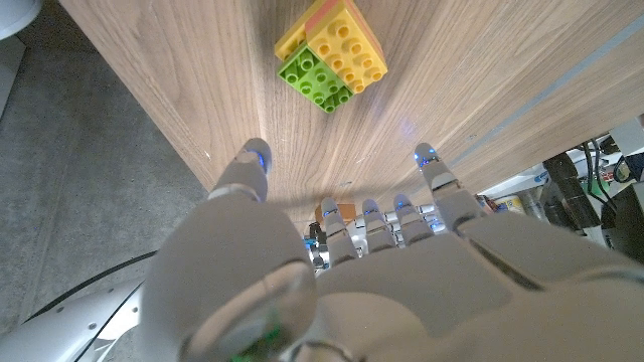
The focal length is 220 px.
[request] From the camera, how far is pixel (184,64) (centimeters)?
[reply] 18.3 centimeters.
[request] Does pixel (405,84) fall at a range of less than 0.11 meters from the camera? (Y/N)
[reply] N.
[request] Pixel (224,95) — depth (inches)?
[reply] 8.5 inches.
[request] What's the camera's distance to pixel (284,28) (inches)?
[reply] 6.6 inches.
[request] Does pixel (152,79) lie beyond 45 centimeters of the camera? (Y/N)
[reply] N.
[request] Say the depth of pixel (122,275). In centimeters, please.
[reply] 82.4 centimeters.
